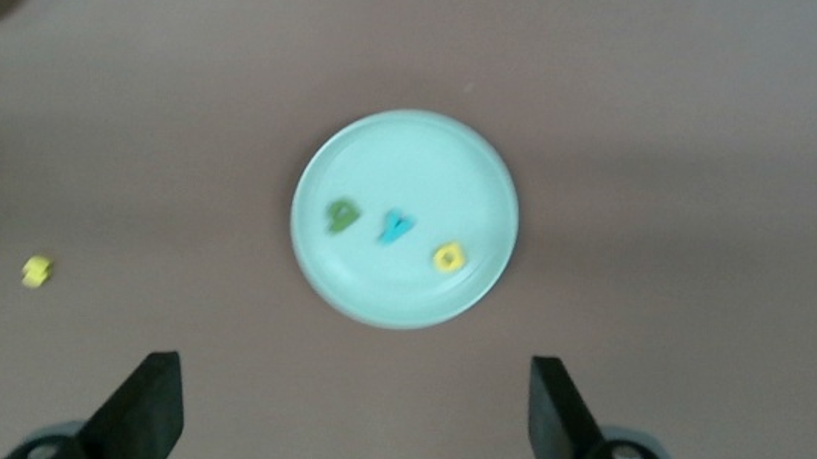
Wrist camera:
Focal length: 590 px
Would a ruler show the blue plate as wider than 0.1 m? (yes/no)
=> yes
